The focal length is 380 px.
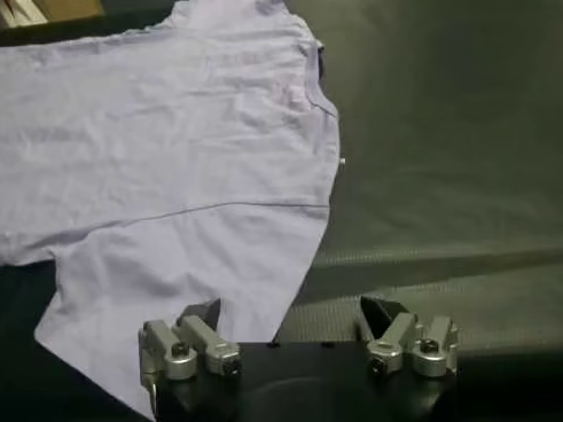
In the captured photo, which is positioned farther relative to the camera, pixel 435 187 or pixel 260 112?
pixel 260 112

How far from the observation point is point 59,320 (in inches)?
9.90

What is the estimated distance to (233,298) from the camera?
27.1 centimetres

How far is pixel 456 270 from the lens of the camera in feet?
0.90

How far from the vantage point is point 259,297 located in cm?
25.8

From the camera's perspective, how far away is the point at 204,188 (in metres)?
0.33

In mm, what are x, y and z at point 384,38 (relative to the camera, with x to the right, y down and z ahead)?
(145, -242, 534)

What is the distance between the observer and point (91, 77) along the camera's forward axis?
18.39 inches

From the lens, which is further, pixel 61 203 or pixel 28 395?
pixel 61 203

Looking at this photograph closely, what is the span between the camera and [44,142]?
0.39m

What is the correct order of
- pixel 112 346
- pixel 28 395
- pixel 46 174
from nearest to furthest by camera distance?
1. pixel 28 395
2. pixel 112 346
3. pixel 46 174

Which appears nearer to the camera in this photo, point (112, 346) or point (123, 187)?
point (112, 346)

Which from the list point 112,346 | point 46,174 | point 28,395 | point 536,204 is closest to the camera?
point 28,395

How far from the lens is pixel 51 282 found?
0.907 feet

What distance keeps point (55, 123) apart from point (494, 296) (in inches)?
17.57

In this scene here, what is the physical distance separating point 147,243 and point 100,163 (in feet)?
0.41

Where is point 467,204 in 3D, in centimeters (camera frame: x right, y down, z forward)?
(15.4, -0.5, 31.6)

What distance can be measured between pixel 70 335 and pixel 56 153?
210 millimetres

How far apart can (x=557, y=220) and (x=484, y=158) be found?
3.31 inches

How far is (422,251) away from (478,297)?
49mm

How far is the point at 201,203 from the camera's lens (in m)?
0.32

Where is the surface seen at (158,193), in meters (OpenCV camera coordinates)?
(-0.107, -0.015, 0.327)

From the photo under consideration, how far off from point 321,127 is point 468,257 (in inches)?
7.01
